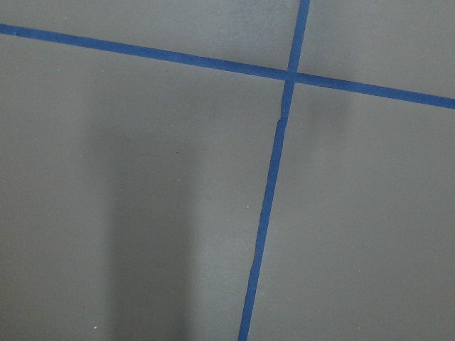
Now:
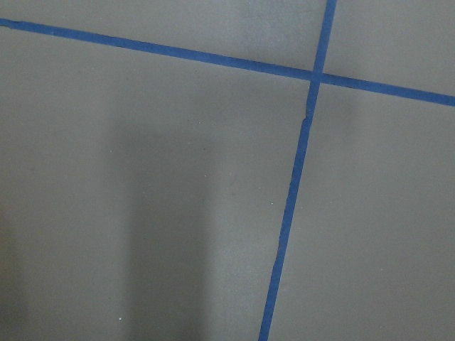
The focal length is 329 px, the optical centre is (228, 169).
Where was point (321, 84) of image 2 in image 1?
[296, 83]
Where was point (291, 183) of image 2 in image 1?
[267, 186]
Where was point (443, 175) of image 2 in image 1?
[420, 175]
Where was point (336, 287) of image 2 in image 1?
[314, 289]
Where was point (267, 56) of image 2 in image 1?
[240, 55]
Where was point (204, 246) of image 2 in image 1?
[180, 252]
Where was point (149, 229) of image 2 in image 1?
[123, 235]
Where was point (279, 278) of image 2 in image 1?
[257, 281]
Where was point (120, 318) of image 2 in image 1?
[96, 326]
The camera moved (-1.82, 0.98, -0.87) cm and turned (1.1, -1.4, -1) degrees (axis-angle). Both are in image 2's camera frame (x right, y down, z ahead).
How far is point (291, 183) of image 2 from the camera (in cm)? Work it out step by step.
Same point in image 1: (267, 186)
Lens distortion: small
Corrected for the turn = (267, 186) rotated by (-1.1, 1.4, 1) degrees = (275, 193)
Disparity in x = 275 - 291 = -16 px
Pixels from centre = 275 - 228 = 47 px
Depth = (focal length * move right - pixels from centre * move ahead) / disparity = (329 * (-1.82) - 47 * (-0.87)) / (-16) = (-598.78 - (-40.89)) / (-16) = -557.89 / (-16) = 34.9 cm
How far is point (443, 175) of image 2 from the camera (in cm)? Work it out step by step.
Same point in image 1: (420, 175)
Lens distortion: small
Corrected for the turn = (420, 175) rotated by (-1.1, 1.4, 1) degrees = (431, 185)
Disparity in x = 431 - 443 = -12 px
Pixels from centre = 431 - 228 = 203 px
Depth = (focal length * move right - pixels from centre * move ahead) / disparity = (329 * (-1.82) - 203 * (-0.87)) / (-12) = (-598.78 - (-176.61)) / (-12) = -422.17 / (-12) = 35.2 cm
